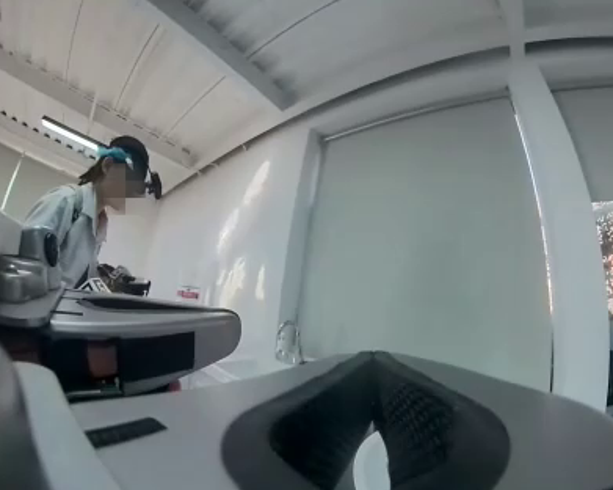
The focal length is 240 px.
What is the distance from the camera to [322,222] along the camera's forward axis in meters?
1.649

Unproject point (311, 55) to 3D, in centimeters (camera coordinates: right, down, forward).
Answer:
(-4.6, -127.7, 137.7)

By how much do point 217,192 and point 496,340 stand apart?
2634mm

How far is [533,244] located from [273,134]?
212.8 centimetres

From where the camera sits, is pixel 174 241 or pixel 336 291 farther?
pixel 174 241

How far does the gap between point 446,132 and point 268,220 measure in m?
1.356

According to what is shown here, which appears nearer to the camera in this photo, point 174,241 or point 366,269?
point 366,269

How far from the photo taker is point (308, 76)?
1535mm

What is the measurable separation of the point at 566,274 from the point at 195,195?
340.1 cm

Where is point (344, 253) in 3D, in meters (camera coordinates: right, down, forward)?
(0.231, 0.055, 1.470)

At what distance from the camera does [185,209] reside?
9.815ft

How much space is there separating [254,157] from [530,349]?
95.96 inches

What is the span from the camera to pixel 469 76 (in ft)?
3.214

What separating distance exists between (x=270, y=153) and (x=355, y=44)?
109.2 centimetres

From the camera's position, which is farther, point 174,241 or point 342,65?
point 174,241

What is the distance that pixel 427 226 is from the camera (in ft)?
3.787

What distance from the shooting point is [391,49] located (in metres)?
1.170

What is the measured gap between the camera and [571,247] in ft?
1.896

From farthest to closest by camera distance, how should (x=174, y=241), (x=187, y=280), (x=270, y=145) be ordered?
(x=174, y=241) → (x=187, y=280) → (x=270, y=145)

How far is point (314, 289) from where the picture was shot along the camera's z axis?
1.557 meters

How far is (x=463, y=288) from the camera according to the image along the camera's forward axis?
969mm

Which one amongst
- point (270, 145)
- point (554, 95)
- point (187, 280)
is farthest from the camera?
point (187, 280)

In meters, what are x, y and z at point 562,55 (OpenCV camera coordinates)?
(1.342, -1.114, 0.578)
